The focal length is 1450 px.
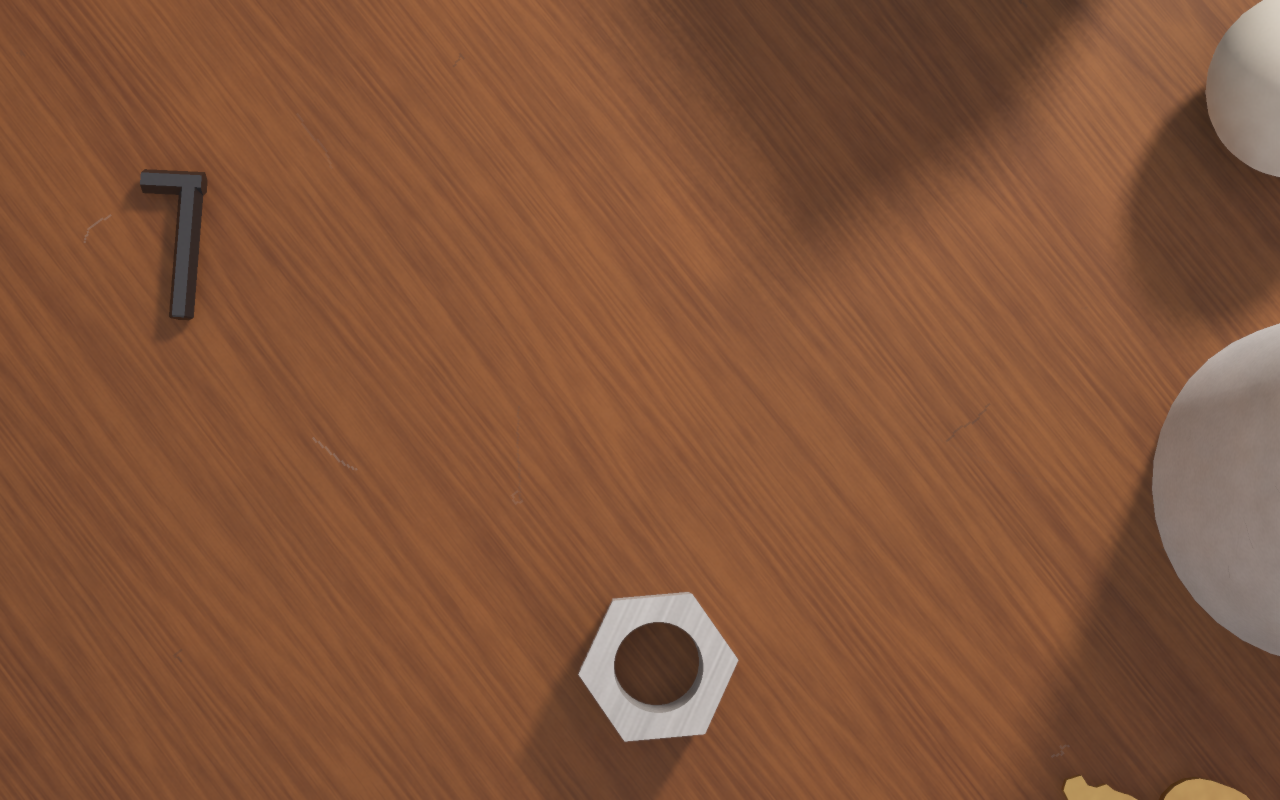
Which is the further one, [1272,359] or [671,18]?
[671,18]

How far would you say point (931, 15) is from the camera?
369 mm

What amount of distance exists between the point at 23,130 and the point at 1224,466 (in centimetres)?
29.6

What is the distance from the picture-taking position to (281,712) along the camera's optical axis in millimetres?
348

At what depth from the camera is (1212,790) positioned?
0.347m

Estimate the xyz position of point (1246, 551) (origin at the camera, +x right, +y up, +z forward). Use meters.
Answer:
(0.130, -0.033, 0.311)

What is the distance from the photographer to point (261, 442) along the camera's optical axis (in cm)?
35.4

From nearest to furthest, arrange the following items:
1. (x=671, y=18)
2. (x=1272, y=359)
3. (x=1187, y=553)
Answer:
1. (x=1272, y=359)
2. (x=1187, y=553)
3. (x=671, y=18)

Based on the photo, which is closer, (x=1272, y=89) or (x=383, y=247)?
(x=1272, y=89)

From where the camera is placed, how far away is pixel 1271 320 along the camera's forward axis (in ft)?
1.190

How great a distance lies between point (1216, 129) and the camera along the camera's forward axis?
35.1cm

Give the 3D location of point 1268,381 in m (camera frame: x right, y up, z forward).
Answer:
(0.133, 0.004, 0.307)

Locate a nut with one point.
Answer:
(684, 708)

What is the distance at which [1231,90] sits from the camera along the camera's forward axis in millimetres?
339

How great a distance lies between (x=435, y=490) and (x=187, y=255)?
83 millimetres

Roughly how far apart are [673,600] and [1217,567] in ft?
0.407

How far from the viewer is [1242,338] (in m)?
0.360

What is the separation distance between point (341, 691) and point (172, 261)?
0.114m
